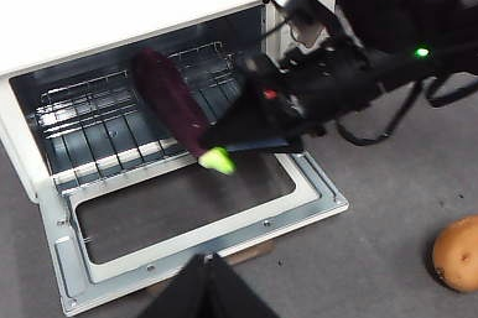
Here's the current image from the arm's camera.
Measured across, the eggplant comes to 4.0 cm.
The image puts the eggplant at a depth of 57.9 cm.
